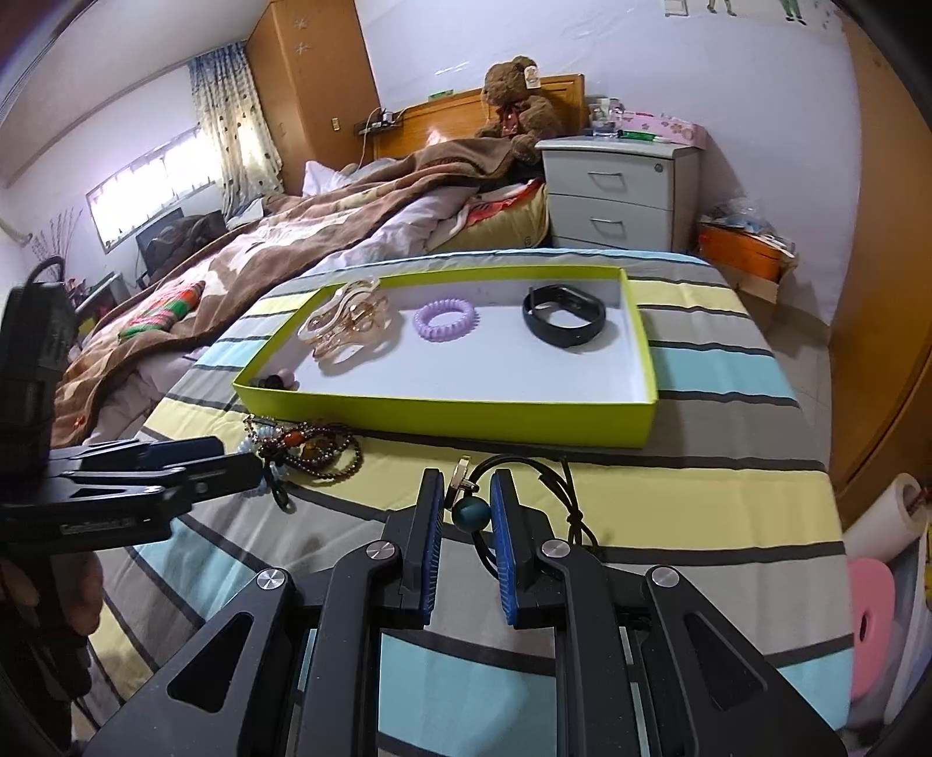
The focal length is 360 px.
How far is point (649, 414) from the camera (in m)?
0.150
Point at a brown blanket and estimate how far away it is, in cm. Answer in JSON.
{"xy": [269, 251], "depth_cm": 76.9}
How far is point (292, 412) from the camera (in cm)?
22.0
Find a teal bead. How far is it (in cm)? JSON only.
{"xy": [470, 513], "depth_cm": 11.1}
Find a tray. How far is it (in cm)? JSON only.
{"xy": [500, 385], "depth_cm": 21.9}
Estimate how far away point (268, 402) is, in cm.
21.9
